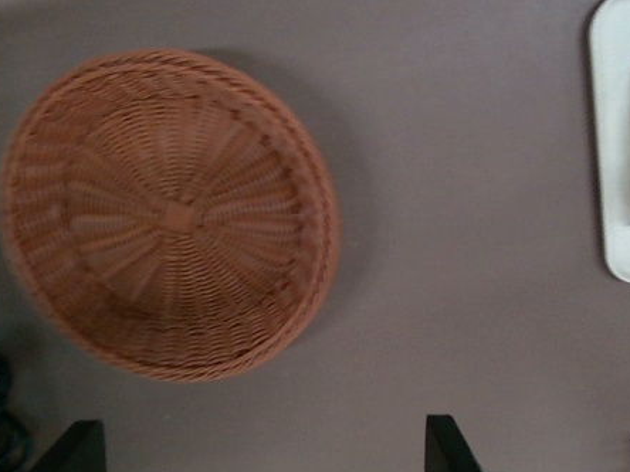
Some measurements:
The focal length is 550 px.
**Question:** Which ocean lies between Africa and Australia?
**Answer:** The Indian Ocean

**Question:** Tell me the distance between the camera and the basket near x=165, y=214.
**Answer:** 51.3 cm

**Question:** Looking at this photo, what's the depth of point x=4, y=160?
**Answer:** 46.9 cm

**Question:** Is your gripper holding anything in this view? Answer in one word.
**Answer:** No

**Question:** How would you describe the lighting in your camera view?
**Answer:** Rather dim

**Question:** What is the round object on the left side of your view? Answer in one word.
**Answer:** Basket

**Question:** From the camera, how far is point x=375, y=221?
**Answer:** 51.6 cm

